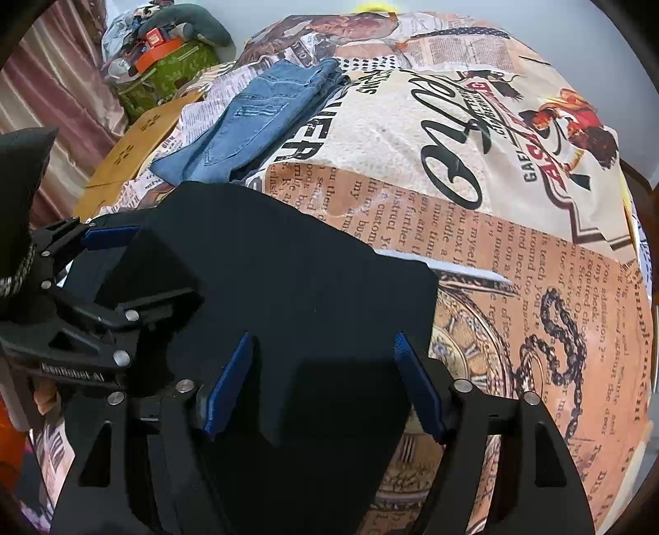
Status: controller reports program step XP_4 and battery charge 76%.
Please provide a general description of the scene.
The camera looks over a bed covered with a cloth printed with text, a chain and other vintage-style images. A dark fabric item lies in front of the black gripper parts, and folded clothing rests farther back. A curtain and a green container filled with assorted items are visible at the upper left.

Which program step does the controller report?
Program step XP_4.

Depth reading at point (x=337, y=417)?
103 mm

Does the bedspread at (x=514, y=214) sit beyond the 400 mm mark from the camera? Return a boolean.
False

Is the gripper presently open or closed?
It is open.

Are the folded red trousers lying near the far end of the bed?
The folded garment lying there is blue denim, not red.

